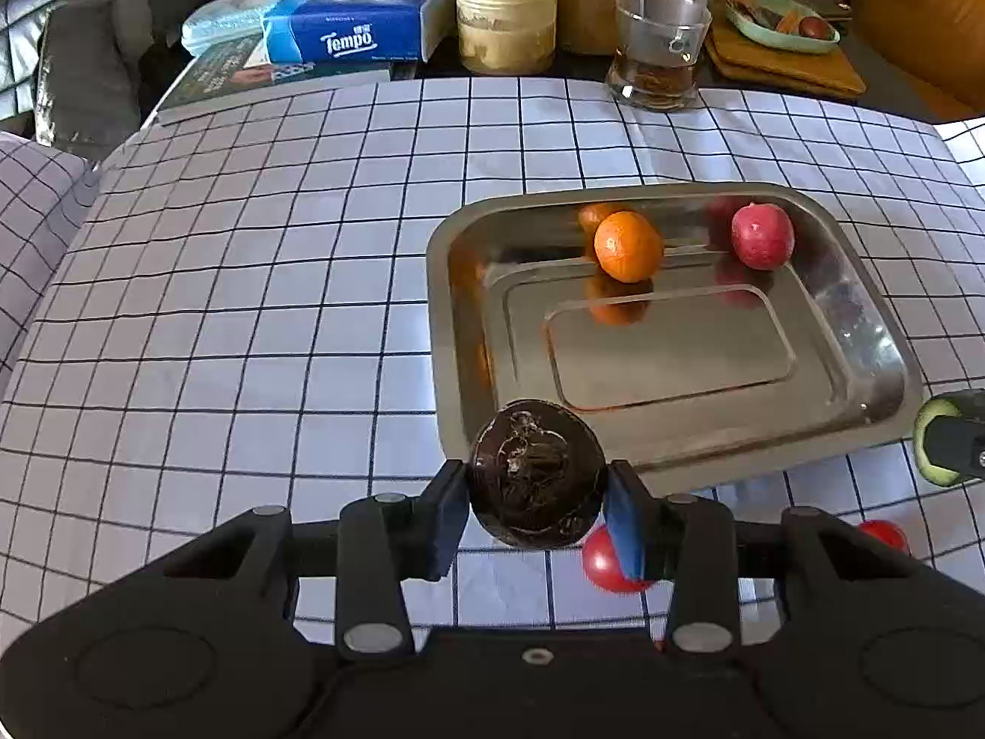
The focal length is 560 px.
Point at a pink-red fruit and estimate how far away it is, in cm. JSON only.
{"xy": [761, 235], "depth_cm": 31.1}
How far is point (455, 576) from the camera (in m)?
0.231
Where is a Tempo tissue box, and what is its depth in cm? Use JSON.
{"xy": [355, 31], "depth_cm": 42.0}
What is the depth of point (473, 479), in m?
0.144
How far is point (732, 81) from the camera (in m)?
0.484
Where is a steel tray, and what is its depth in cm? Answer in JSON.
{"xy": [864, 335], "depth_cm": 29.0}
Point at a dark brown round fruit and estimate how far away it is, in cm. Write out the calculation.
Pixel: (537, 471)
Opposite edges: (527, 547), (543, 401)
Apparent span = √((543 - 527)² + (547 - 401)²) = 147 px
Physical span ≈ 4.0 cm
Depth = focal length · physical span / apparent span = 560 · 4.0 / 147 = 15.2 cm
